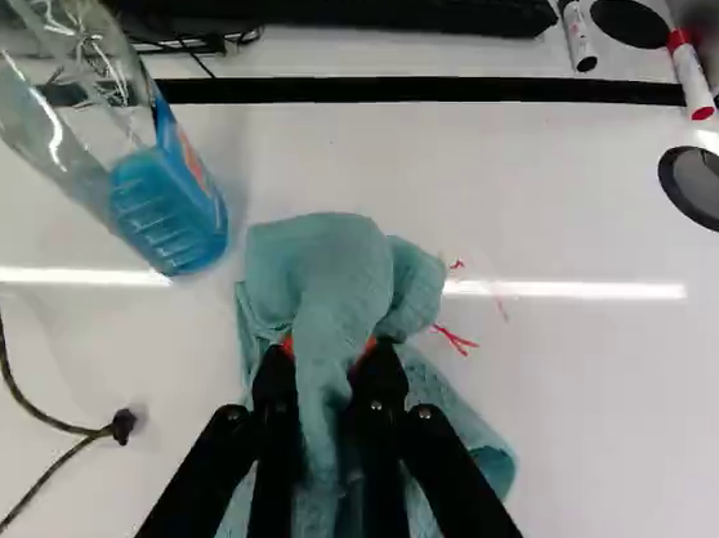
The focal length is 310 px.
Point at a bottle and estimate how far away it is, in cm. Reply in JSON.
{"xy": [49, 68], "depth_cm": 10.5}
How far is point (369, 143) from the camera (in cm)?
27.3
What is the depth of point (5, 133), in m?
0.106
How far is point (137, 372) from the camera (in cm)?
20.5
